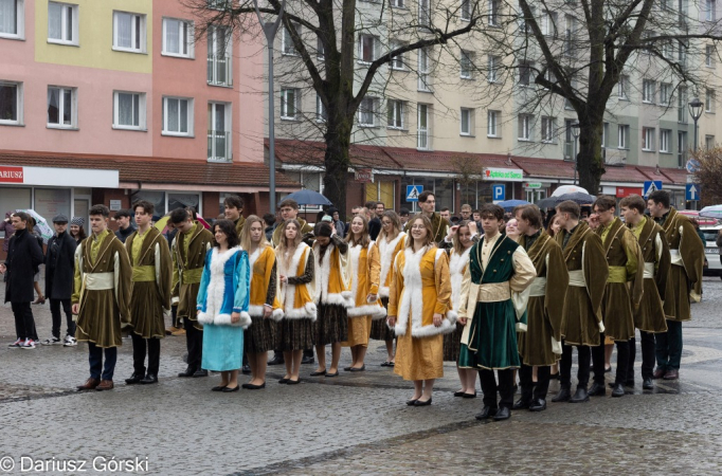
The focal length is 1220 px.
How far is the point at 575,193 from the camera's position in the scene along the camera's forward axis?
32.0 meters

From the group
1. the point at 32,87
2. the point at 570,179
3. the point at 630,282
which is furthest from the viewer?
the point at 570,179

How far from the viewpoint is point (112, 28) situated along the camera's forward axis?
40.9 m

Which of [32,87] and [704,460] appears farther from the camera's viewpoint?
[32,87]

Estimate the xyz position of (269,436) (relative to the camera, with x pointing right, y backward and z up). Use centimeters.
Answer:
(-69, -921, -150)

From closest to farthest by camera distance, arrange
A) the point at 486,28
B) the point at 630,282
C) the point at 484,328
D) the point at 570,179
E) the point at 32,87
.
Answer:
the point at 484,328 → the point at 630,282 → the point at 486,28 → the point at 32,87 → the point at 570,179

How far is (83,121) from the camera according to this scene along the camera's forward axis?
4022cm

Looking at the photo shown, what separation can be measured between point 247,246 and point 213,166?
106ft

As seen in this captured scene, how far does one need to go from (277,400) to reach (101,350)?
6.94 ft

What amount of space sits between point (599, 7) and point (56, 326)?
18655 millimetres

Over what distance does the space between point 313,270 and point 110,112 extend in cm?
2952

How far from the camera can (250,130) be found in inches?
1797

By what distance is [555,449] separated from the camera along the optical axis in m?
8.63

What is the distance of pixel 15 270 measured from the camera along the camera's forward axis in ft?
55.5

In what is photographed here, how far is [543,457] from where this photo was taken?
831cm

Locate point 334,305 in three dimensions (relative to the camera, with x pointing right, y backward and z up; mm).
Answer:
(-296, -13398, -737)

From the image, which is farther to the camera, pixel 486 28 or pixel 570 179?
pixel 570 179

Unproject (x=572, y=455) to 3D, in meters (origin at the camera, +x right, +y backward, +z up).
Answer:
(1.45, -8.38, -1.49)

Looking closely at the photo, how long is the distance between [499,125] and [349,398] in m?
48.6

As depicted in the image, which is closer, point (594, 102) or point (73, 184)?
point (594, 102)

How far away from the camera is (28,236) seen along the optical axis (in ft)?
56.5

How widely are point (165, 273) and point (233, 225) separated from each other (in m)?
1.26

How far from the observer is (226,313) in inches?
464
